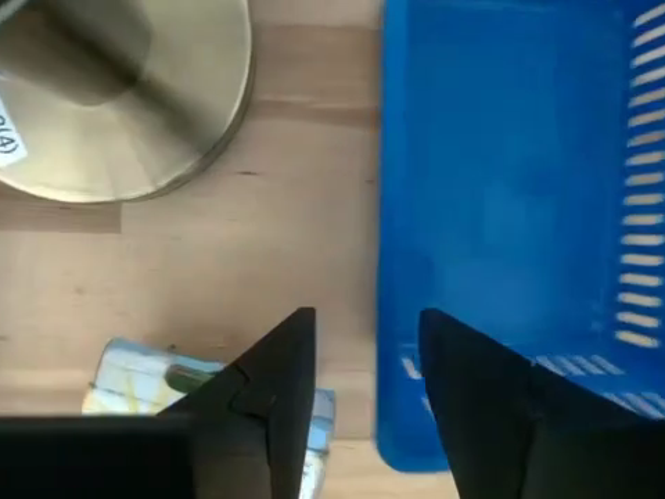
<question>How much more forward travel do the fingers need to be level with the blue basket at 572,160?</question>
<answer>Around 7.1 cm to go.</answer>
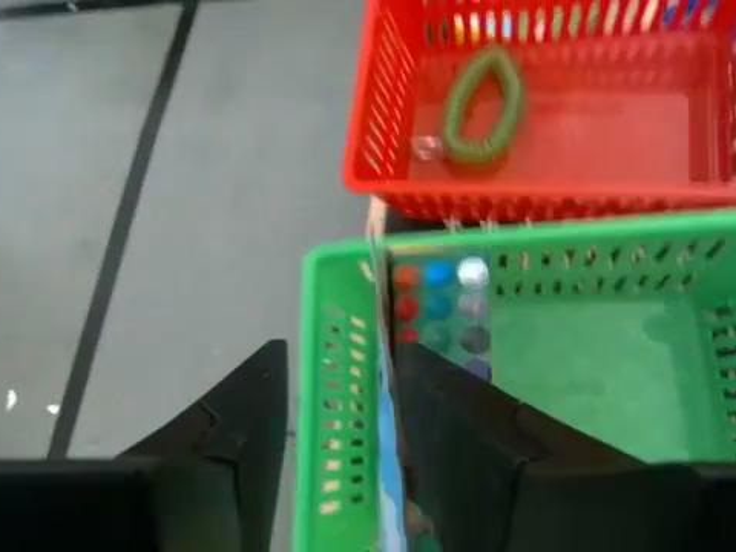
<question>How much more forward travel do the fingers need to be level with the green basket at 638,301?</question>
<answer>Around 8.2 cm to go.</answer>
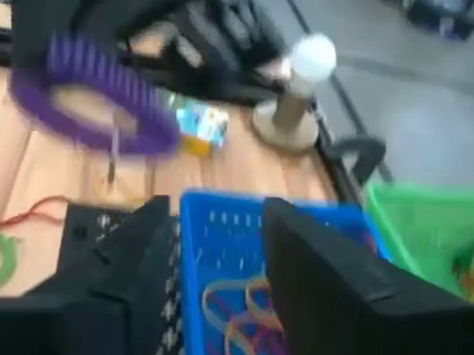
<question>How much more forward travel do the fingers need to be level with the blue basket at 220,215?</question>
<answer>Around 10.7 cm to go.</answer>
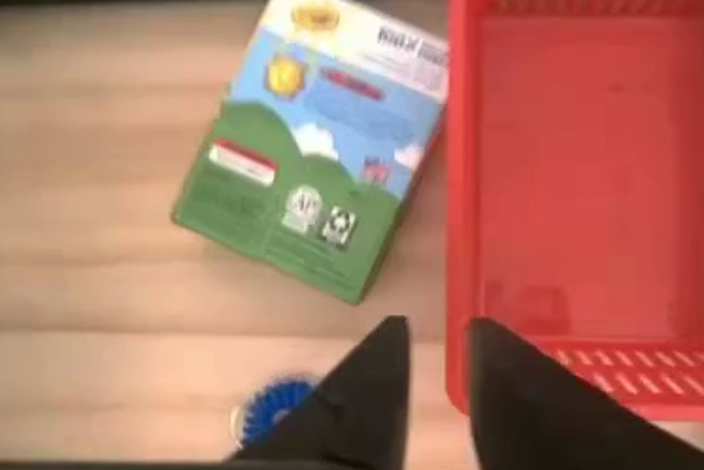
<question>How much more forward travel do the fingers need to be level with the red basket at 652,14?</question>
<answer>Around 13.2 cm to go.</answer>
